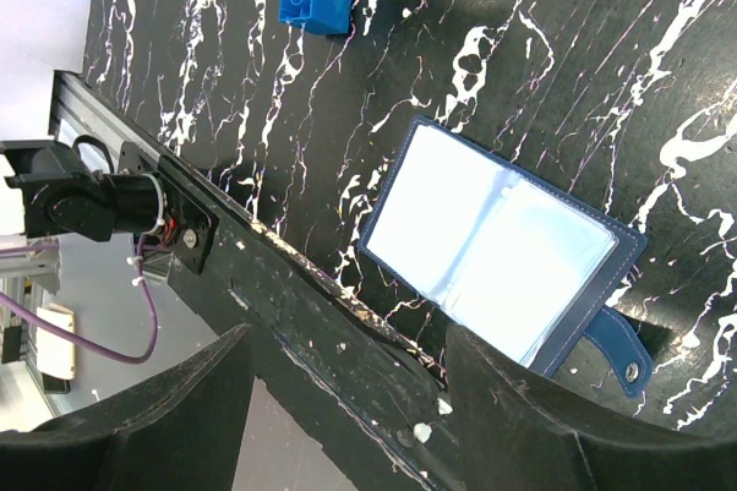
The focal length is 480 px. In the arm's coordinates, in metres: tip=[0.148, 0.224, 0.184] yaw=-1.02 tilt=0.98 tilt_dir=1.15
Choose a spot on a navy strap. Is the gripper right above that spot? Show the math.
Navy strap: at (607, 331)
Where the gripper would land: (535, 284)
Gap right in the image ≈ 0.037 m
Gap up in the image ≈ -0.023 m
Image right, in the arm's axes = (cos(yaw), sin(yaw)) = (cos(-1.02), sin(-1.02)) = (0.523, -0.852)
Image up, in the arm's axes = (-sin(yaw), cos(yaw)) = (0.852, 0.523)
Move = gap right × image right + gap up × image up = 0.037 × (0.523, -0.852) + (-0.023) × (0.852, 0.523) = (0.000, -0.044) m
Goal = tip + move = (0.148, 0.224) + (0.000, -0.044) = (0.148, 0.180) m
Length of the move = √(0.000² + (-0.044)²) = 0.044 m
Lined up (within 0.02 m)? 0.044 ≥ 0.02, so no
